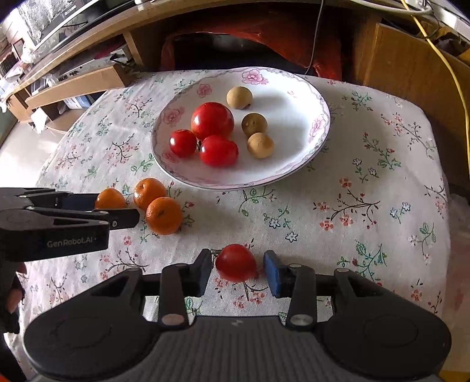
Quick check: width of the loose red tomato (mm)? Roughly is fine.
approximately 25 mm
what's the real distance the white floral plate located at column 293, row 88 to the floral cloth located at column 367, row 182
I need it in mm. Roughly is fine.
approximately 132 mm
closer to camera: the loose red tomato or the white floral plate?
the loose red tomato
